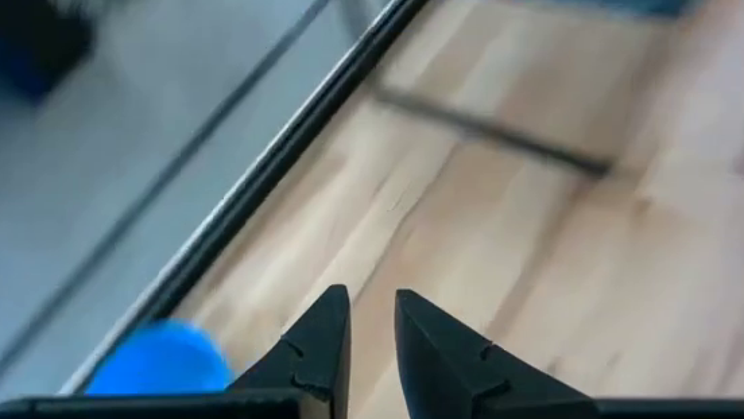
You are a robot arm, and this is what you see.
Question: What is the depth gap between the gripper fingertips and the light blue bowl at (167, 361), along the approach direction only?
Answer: 19.0 centimeters or so.

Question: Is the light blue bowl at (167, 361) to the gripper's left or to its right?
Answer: Left!

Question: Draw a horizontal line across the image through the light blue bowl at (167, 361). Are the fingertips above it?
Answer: Yes.

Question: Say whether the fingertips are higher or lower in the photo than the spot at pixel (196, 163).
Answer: The fingertips are lower in the photo.

